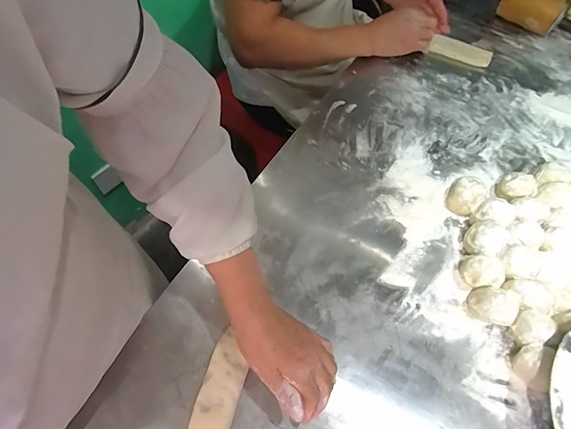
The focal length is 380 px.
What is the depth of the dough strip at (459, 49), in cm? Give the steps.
Edges: (430, 42), (490, 61)
Physical size ~ 13.5 cm
Apparent size = sqrt((490 - 430)**2 + (61 - 42)**2) = 63 px
Depth = focal length * physical size / apparent size = 380 * 13.5 / 63 = 81.4 cm
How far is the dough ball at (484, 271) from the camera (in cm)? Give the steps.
Edges: (458, 271), (505, 271)
Physical size ~ 6.6 cm
Apparent size = 505 - 458 = 47 px
Depth = focal length * physical size / apparent size = 380 * 6.6 / 47 = 53.4 cm
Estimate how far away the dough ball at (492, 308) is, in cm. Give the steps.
Edges: (466, 298), (518, 311)
Physical size ~ 7.4 cm
Apparent size = sqrt((518 - 466)**2 + (311 - 298)**2) = 54 px
Depth = focal length * physical size / apparent size = 380 * 7.4 / 54 = 52.1 cm
